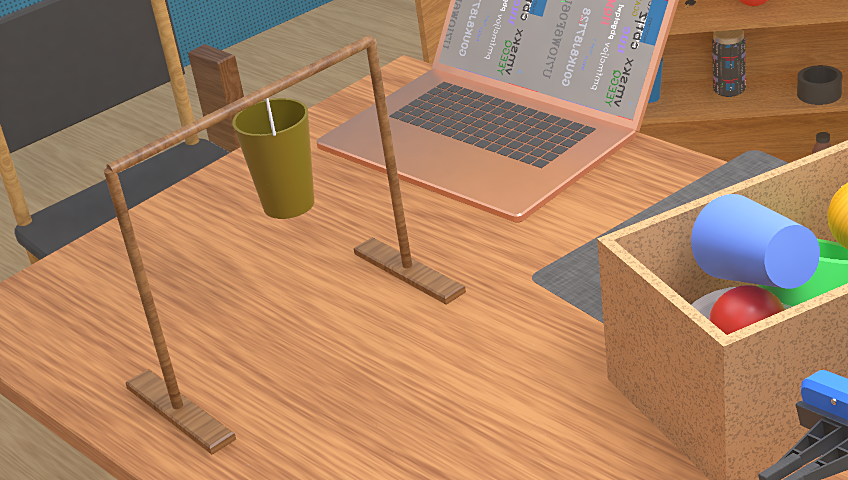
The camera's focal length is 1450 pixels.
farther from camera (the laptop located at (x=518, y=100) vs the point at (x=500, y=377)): The laptop located at (x=518, y=100)
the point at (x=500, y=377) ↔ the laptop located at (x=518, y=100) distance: 0.57 metres
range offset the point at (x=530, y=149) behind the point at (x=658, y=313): 0.53 metres
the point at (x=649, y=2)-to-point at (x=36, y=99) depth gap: 0.85 metres
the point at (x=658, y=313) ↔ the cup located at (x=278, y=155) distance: 0.42 metres
